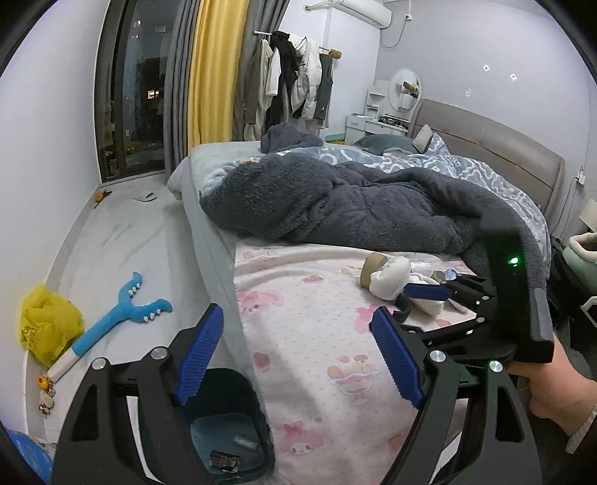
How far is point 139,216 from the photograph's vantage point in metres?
1.265

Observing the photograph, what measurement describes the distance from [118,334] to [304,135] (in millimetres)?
1044

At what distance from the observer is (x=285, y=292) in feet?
1.047

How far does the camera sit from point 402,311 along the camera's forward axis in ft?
0.907

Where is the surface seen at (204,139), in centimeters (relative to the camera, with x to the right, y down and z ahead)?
(-78.6, -91.9, 168.9)

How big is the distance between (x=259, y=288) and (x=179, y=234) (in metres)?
1.018

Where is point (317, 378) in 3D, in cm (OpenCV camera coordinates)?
(2.2, 14.3, 22.1)

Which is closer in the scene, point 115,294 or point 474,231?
point 474,231

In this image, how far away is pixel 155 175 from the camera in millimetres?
1792

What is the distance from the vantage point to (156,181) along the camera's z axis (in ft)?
5.656

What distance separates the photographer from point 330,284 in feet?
1.090

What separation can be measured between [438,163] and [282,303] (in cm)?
105.8

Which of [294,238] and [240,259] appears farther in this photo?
[294,238]

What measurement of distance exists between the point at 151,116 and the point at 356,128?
219.2 cm

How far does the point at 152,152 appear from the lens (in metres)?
1.838

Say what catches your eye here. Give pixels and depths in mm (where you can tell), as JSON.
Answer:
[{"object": "yellow plastic bag", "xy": [49, 325]}, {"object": "dark green trash bin", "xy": [224, 425], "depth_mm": 455}, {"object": "blue toy", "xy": [118, 318], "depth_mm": 634}, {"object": "dark grey fleece blanket", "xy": [336, 198], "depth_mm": 425}]

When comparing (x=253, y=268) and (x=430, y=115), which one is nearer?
(x=253, y=268)

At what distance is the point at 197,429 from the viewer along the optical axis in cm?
42.8
